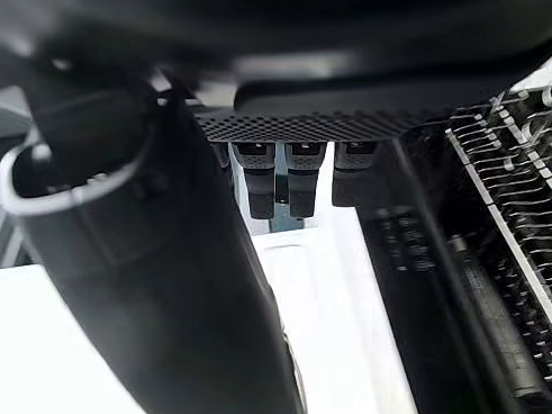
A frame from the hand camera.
For this image, determine the depth of point x=320, y=120. Roughly is fine. The camera depth at point x=320, y=120 is 3 inches.
Guess how far point x=487, y=54 is from the lens. Roughly is fine. The camera sees point x=487, y=54 at a depth of 2 inches.
3.9 inches — is point x=234, y=221 closer than that to the camera? True or false? True
How far is point x=320, y=120 away from point x=234, y=221? Roughly is fine. The distance from point x=320, y=120 to point x=234, y=221 is 1 inch.
What is the distance between the camera and point x=141, y=178? Roughly is fine. Relative to the camera, point x=141, y=178 sits at a depth of 2 inches.
What distance is there between point x=127, y=12 and point x=206, y=401? Roughly is fine. Point x=127, y=12 and point x=206, y=401 are 3 inches apart.
Of point x=127, y=12 and point x=206, y=401, which is a longer way from the camera? Out of point x=127, y=12 and point x=206, y=401, the one further from the camera is point x=206, y=401.
